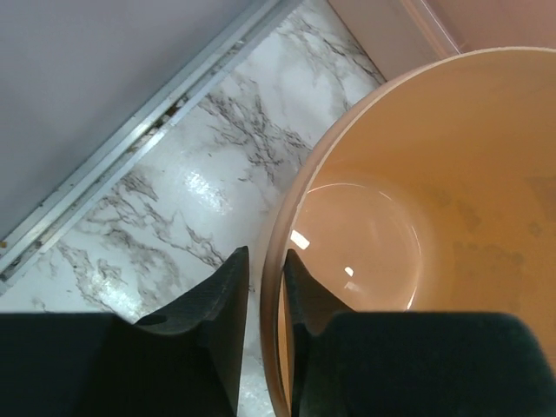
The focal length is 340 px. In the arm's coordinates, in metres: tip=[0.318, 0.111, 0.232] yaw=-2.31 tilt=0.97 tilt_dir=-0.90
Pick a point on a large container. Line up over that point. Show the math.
Large container: pixel (420, 208)
Spot straight below the gripper: (265, 255)
Gap right in the picture ≈ 0.131 m
Gap up in the picture ≈ 0.030 m
Picture right, in the arm's axes = (cos(yaw), sin(yaw)) = (cos(-2.31), sin(-2.31)) = (-0.674, -0.739)
Picture up, in the arm's axes = (-sin(yaw), cos(yaw)) = (0.739, -0.674)
Move = gap right × picture right + gap up × picture up = 0.131 × (-0.674, -0.739) + 0.030 × (0.739, -0.674) = (-0.066, -0.117) m
New position = tip + move = (0.318, 0.111) + (-0.066, -0.117) = (0.252, -0.006) m
Distance to move = √((-0.066)² + (-0.117)²) = 0.134 m
Already lined up (within 0.02 m)? 0.134 ≥ 0.02, so no
